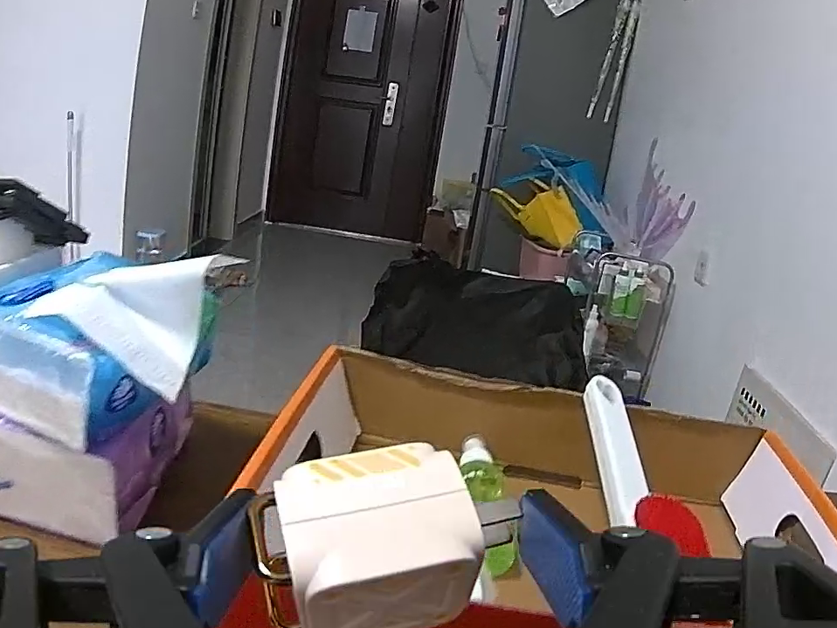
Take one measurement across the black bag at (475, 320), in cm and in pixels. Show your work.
Actual span ≈ 47.8 cm
Edges: (374, 298), (582, 343)
Span in the image = √((582 − 374)² + (343 − 298)²) = 213 px
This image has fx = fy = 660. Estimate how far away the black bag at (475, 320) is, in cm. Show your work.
Distance from the camera = focal length × actual span / span in the image = 660 × 47.8 / 213 = 148.1 cm
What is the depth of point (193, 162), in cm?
319.2
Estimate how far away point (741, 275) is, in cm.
143.3
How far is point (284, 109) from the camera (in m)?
4.381
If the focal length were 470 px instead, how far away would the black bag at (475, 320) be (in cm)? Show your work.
Distance from the camera = focal length × actual span / span in the image = 470 × 47.8 / 213 = 105.5 cm
